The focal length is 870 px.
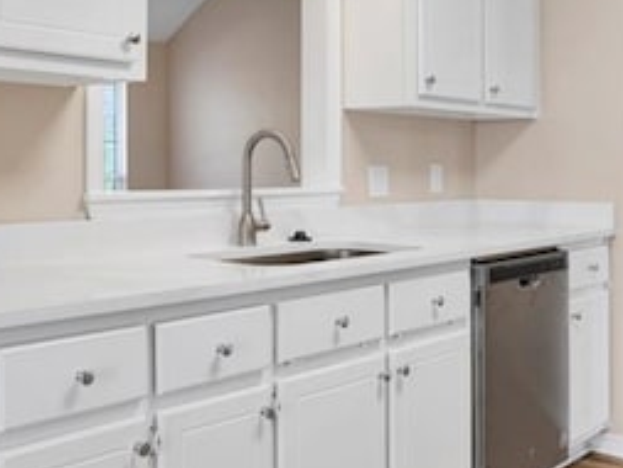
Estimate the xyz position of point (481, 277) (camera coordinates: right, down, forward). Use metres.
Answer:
(0.53, 0.13, 2.77)

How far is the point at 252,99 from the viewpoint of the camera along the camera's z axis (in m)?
3.91

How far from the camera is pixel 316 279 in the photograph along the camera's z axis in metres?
2.14

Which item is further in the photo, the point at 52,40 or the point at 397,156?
the point at 397,156

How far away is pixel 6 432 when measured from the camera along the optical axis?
153 centimetres

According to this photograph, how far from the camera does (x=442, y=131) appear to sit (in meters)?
3.81

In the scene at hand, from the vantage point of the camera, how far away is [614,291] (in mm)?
3630

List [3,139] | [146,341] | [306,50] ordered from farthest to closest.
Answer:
[306,50] → [3,139] → [146,341]

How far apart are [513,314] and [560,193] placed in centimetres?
104

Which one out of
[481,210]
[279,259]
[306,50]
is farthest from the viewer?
[481,210]

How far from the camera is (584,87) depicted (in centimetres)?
369

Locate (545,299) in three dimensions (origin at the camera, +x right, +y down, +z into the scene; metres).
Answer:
(0.81, 0.22, 3.09)

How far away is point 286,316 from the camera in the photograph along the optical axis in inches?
82.2

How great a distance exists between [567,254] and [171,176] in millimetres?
1912

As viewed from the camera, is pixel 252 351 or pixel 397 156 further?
pixel 397 156

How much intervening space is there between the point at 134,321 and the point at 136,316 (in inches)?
0.5

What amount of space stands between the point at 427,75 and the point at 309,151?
515mm

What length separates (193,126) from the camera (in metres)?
4.11

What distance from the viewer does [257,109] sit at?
3902mm

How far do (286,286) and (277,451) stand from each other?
15.3 inches

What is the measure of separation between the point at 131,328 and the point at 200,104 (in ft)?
8.14

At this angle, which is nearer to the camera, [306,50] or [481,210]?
[306,50]

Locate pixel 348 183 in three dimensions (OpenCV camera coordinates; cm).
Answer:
(14, -19, 328)
